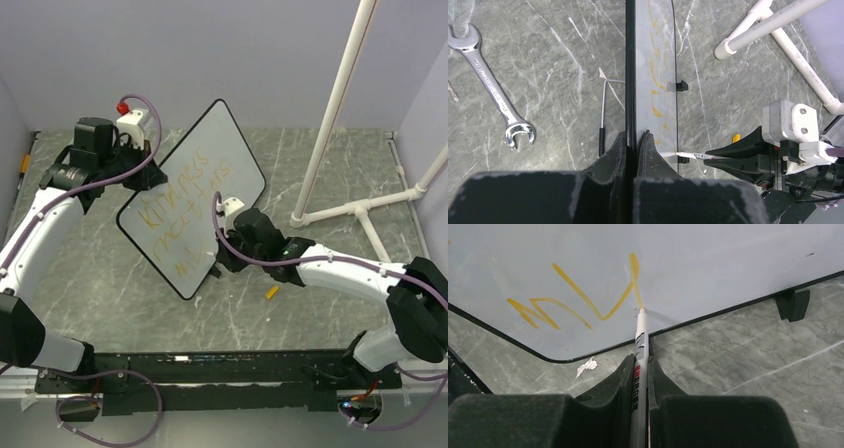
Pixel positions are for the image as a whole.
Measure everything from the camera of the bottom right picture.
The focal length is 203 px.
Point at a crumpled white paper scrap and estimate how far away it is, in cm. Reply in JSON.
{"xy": [586, 365], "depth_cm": 25.1}
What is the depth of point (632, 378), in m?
0.119
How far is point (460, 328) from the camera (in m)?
0.287
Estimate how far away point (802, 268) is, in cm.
17.0
